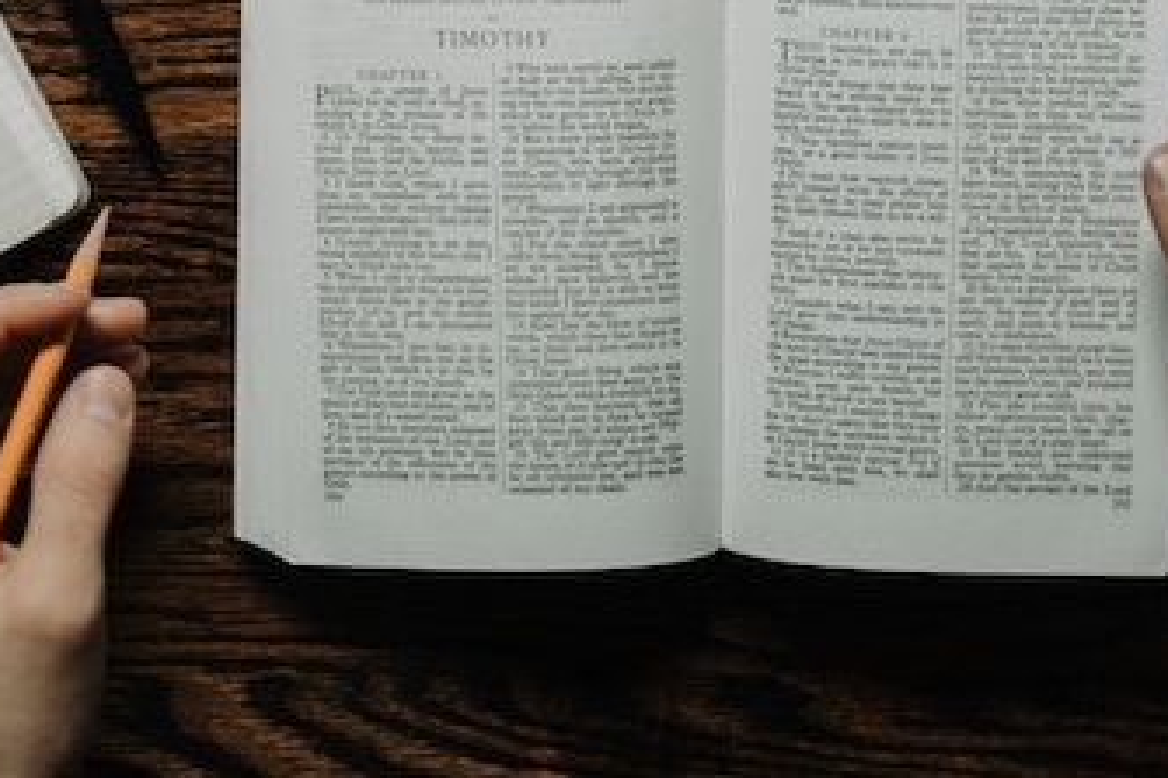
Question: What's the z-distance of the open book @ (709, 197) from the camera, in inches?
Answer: about 34.0 in

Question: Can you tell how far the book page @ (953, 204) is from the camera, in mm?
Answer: about 864 mm

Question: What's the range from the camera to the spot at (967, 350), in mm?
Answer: about 867 mm

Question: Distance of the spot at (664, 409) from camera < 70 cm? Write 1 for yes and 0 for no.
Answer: 0

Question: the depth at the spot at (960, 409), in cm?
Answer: about 86.8 cm

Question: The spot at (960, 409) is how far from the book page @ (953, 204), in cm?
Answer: about 5.9 cm

